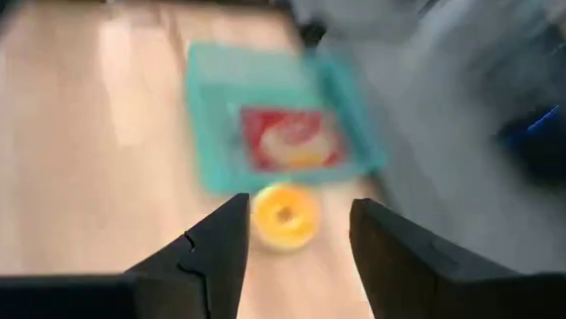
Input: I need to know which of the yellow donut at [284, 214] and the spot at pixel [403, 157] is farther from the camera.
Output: the spot at pixel [403, 157]
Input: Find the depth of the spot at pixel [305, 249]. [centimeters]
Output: 41 centimeters
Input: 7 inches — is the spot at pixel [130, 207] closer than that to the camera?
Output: no
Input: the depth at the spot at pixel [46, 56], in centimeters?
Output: 36 centimeters
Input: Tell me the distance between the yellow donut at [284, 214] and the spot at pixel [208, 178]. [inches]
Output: 4 inches
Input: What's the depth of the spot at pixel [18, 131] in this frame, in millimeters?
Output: 313 millimeters
